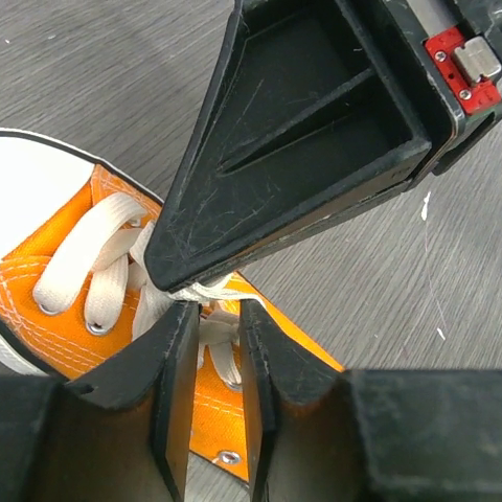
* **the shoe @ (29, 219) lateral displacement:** Left: 2.5 inches.
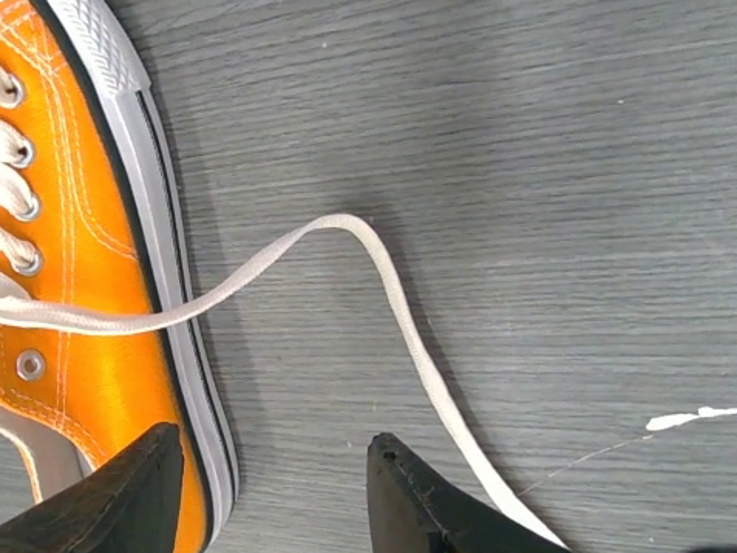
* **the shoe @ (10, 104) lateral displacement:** Left: 3.1 inches.
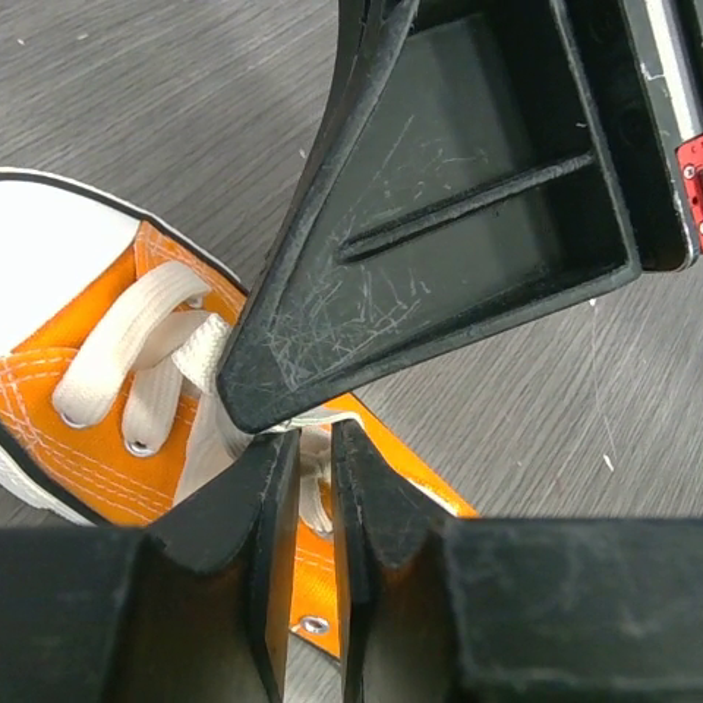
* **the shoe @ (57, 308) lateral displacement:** Left: 2.5 inches.
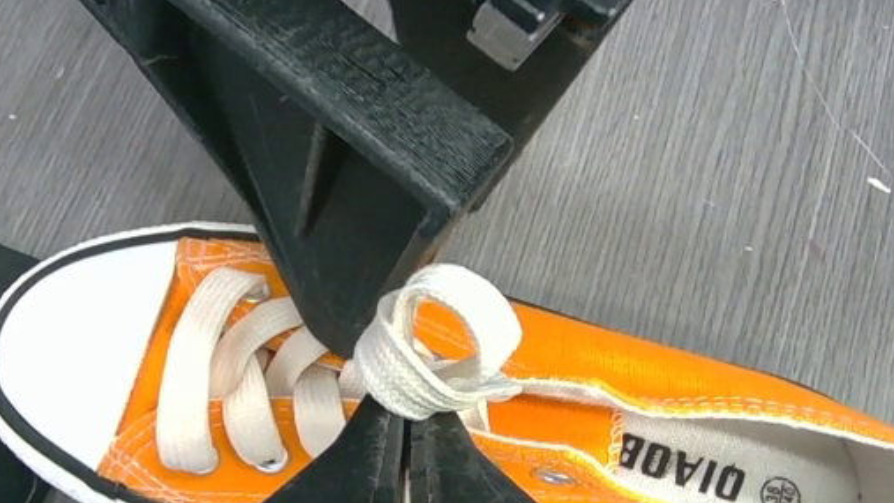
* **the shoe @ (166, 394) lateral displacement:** Left: 2.1 inches.
